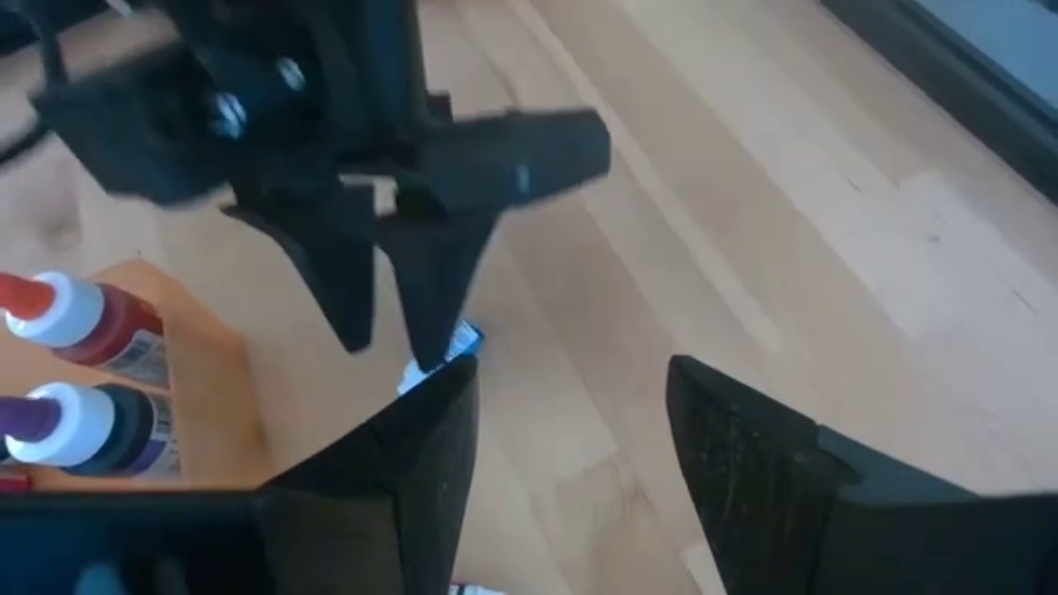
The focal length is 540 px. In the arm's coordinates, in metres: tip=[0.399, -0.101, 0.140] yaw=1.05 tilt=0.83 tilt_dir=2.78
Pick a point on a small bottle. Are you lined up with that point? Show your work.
Small bottle: at (86, 319)
Where the gripper would land, going straight down: (608, 482)
Offset right in the image ≈ -0.196 m
Offset up in the image ≈ 0.050 m
Image right, in the arm's axes = (cos(yaw), sin(yaw)) = (cos(1.05), sin(1.05)) = (0.498, 0.867)
Image up, in the arm's axes = (-sin(yaw), cos(yaw)) = (-0.867, 0.498)
Move = offset right * image right + offset up * image up = -0.196 * (0.498, 0.867) + 0.050 * (-0.867, 0.498) = (-0.141, -0.145) m
Target = tip + move = (0.399, -0.101) + (-0.141, -0.145) = (0.258, -0.246) m
Length of the move = sqrt((-0.141)^2 + (-0.145)^2) = 0.202 m
Lined up (within 0.02 m)? 0.202 >= 0.02, so no
